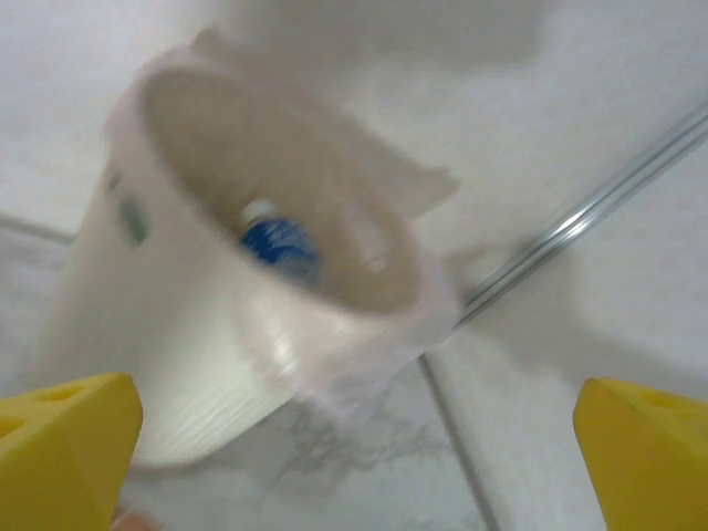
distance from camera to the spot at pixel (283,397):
33.9 centimeters
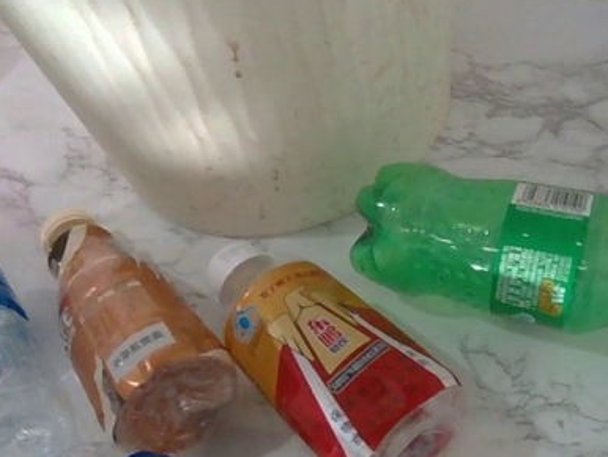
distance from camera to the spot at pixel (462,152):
36.0 centimeters
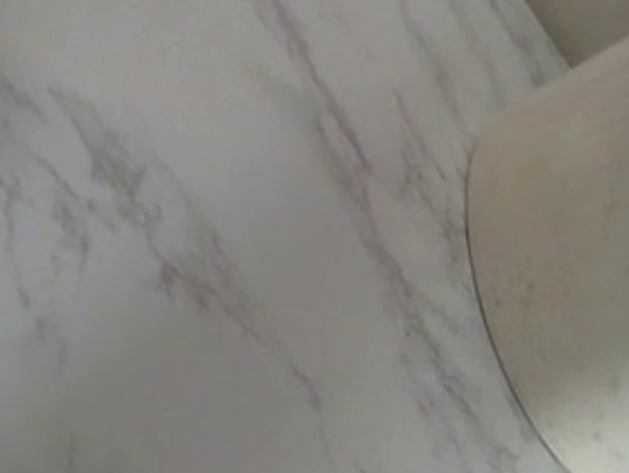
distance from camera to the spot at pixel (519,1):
55.2 centimeters
